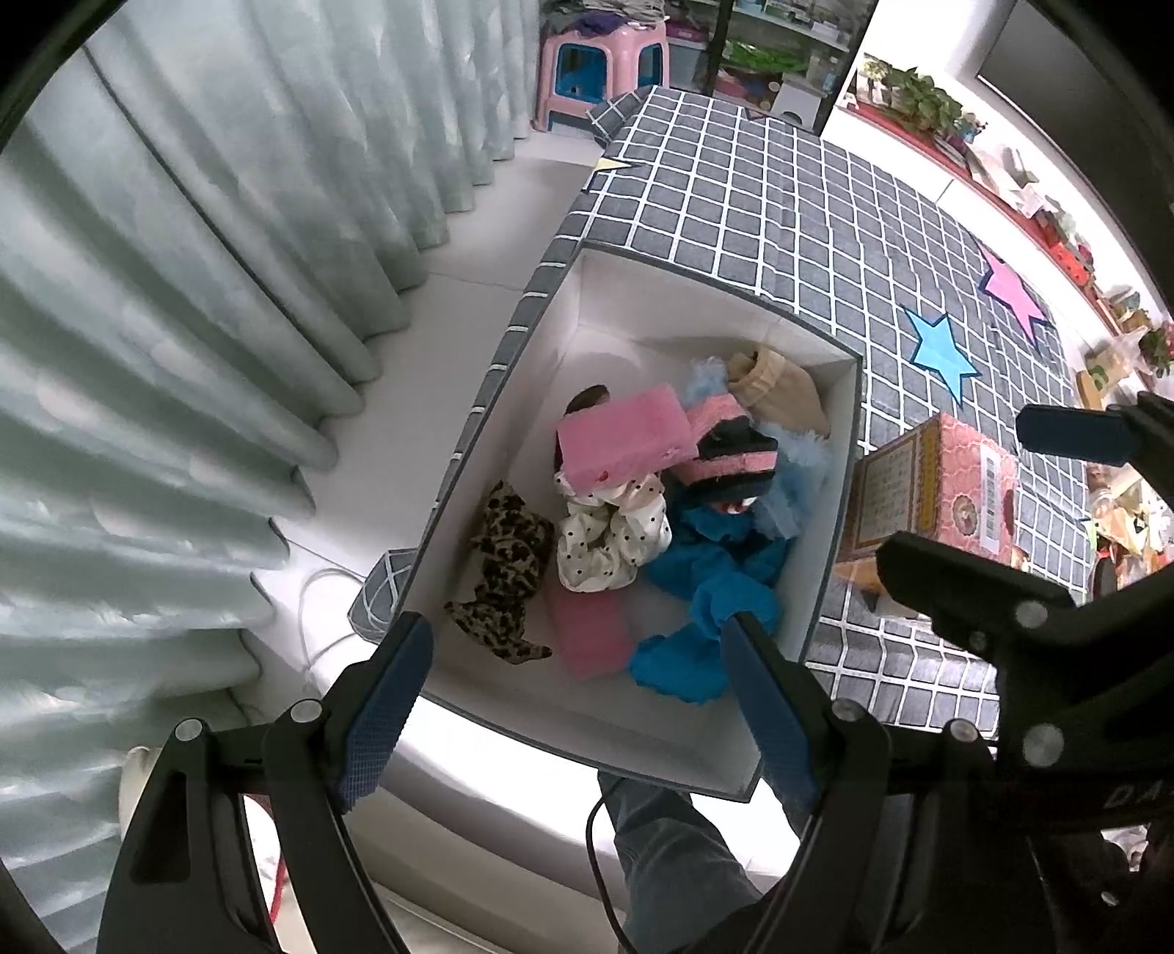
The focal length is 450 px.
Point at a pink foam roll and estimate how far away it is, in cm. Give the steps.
Position in the image: (613, 442)
Edge pixels: (562, 459), (688, 419)
Span in the image = √((688 − 562)² + (459 − 419)²) = 132 px
Physical span ≈ 6.7 cm
Depth = focal length × physical span ÷ span in the image = 450 × 6.7 ÷ 132 = 22.8 cm
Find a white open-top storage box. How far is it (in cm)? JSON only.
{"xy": [625, 323], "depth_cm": 32.2}
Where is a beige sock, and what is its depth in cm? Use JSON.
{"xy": [772, 385], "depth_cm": 26.8}
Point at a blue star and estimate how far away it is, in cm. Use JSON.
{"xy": [939, 356], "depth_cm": 35.4}
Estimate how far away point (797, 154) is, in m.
0.411
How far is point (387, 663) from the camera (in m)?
0.087
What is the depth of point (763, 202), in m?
0.385
